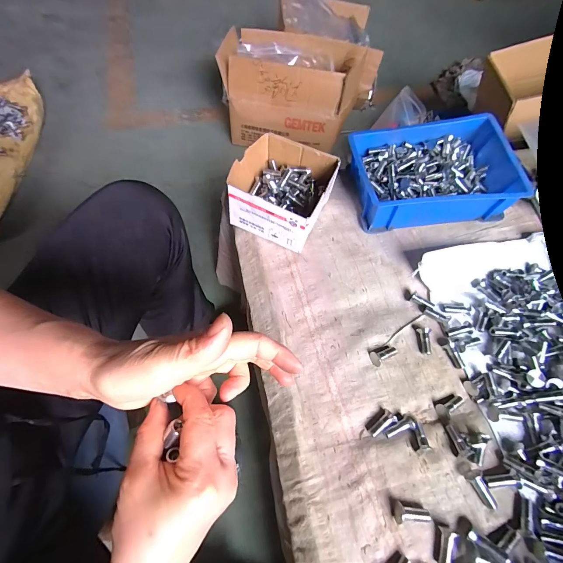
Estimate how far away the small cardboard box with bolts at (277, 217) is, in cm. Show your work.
Opposite edges: (297, 142), (257, 236)
Real size ≈ 16.6 cm
Size in pixels = √((297 − 257)² + (236 − 142)²) = 102 px
Focal length ≈ 310 px
Distance = focal length × real size ÷ size in pixels = 310 × 16.6 ÷ 102 = 50.5 cm
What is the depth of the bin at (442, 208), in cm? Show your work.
Opposite edges: (355, 186), (520, 162)
Real size ≈ 28.3 cm
Size in pixels = √((520 − 355)² + (186 − 162)²) = 167 px
Distance = focal length × real size ÷ size in pixels = 310 × 28.3 ÷ 167 = 52.5 cm
